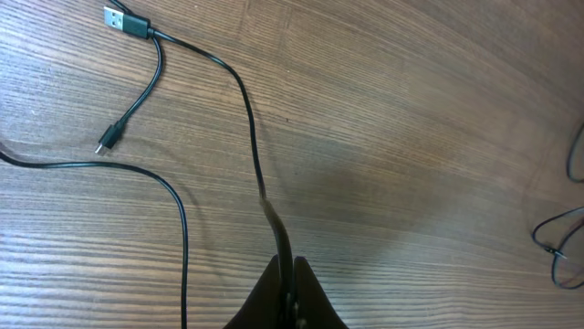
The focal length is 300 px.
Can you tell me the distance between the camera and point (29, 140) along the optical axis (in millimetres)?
199

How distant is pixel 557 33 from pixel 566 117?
0.416 ft

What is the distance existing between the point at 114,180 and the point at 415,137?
0.977 feet

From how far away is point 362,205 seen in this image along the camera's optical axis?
0.319 metres

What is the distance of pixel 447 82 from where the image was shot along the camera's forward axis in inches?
13.30

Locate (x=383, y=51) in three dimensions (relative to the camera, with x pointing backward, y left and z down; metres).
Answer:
(-0.298, -0.092, -0.114)

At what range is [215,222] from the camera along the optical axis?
10.22 inches

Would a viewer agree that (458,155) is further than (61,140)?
Yes

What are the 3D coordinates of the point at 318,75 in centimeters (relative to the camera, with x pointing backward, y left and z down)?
(-27.4, -2.4, -8.3)

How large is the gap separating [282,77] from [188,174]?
11.6cm

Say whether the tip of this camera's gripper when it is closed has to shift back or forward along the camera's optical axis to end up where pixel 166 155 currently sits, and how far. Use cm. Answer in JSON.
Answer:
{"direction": "forward", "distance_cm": 14.0}

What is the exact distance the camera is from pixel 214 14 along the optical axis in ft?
0.758

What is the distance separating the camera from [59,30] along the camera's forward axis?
0.643 ft

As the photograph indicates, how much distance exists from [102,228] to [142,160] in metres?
0.060

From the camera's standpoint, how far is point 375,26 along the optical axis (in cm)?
28.9

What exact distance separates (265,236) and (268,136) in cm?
9.4

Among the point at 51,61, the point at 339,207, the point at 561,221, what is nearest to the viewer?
the point at 51,61

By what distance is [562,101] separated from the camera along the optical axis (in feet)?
1.419

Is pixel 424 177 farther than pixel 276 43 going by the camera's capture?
Yes

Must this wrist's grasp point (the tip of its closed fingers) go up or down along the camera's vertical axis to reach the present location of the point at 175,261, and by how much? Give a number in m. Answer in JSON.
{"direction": "down", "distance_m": 0.049}

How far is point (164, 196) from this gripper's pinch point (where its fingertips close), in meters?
0.177

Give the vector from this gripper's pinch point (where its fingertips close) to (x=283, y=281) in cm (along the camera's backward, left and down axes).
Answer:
(1.8, 0.1, -0.3)

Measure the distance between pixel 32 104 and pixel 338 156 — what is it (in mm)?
245

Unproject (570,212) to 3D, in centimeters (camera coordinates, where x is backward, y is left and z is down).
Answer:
(-49.5, -47.0, 8.0)

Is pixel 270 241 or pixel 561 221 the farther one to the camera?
pixel 561 221

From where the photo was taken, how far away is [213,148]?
248 mm

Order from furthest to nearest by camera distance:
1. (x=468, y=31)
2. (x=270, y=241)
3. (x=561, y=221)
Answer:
(x=561, y=221)
(x=468, y=31)
(x=270, y=241)
